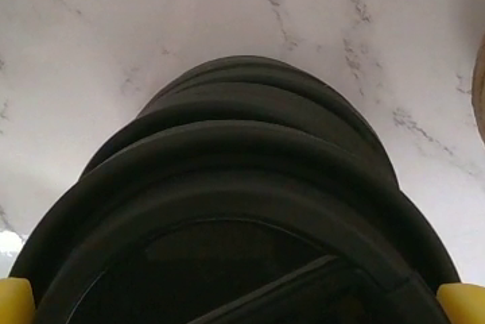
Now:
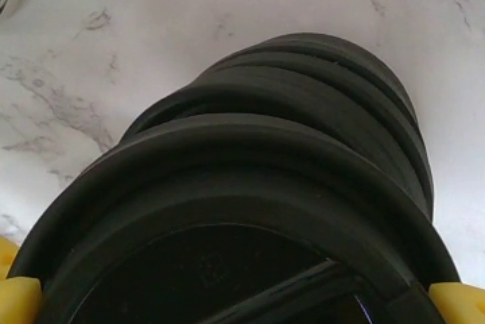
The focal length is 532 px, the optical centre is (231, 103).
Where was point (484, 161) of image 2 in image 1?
hidden
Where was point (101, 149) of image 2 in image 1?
out of view
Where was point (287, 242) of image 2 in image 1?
moved
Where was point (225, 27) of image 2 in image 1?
[133, 82]
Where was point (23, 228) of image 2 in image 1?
out of view
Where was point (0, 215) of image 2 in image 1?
out of view
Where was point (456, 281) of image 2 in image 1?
on the gripper
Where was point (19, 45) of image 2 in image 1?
out of view
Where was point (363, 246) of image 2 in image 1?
on the gripper
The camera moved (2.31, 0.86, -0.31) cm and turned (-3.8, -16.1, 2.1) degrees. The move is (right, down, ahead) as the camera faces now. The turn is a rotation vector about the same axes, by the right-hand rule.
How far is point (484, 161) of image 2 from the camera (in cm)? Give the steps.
In image 1: hidden, so can't triangulate
Estimated depth ~ 20.2 cm
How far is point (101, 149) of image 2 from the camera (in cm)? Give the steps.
In image 1: out of view, so can't triangulate
Estimated depth ~ 24.9 cm
